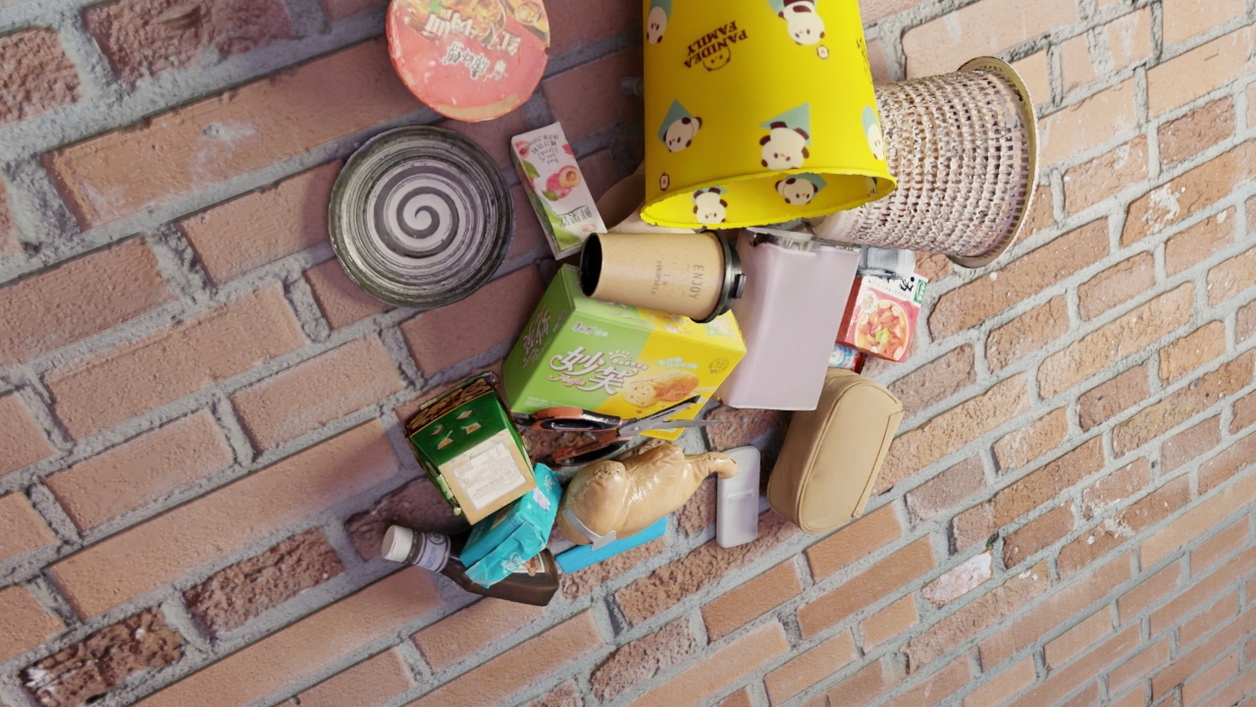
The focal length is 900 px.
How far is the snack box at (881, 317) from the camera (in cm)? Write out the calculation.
Endpoints: (914, 272), (887, 360)
Real span ≈ 11.2 cm
Span in the image = √((914 - 887)² + (360 - 272)²) = 92 px
Distance from the camera = focal length × real span / span in the image = 900 × 11.2 / 92 = 109.6 cm
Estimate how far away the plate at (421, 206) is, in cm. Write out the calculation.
Endpoints: (327, 217), (513, 217)
Real span ≈ 18.0 cm
Span in the image = 513 - 327 = 186 px
Distance from the camera = focal length × real span / span in the image = 900 × 18.0 / 186 = 87.1 cm
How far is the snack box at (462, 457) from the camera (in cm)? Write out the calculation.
Endpoints: (441, 394), (502, 507)
Real span ≈ 13.3 cm
Span in the image = √((502 - 441)² + (507 - 394)²) = 128 px
Distance from the camera = focal length × real span / span in the image = 900 × 13.3 / 128 = 93.5 cm
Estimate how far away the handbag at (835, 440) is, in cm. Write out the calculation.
Endpoints: (863, 376), (800, 529)
Real span ≈ 20.8 cm
Span in the image = √((863 - 800)² + (529 - 376)²) = 165 px
Distance from the camera = focal length × real span / span in the image = 900 × 20.8 / 165 = 113.5 cm
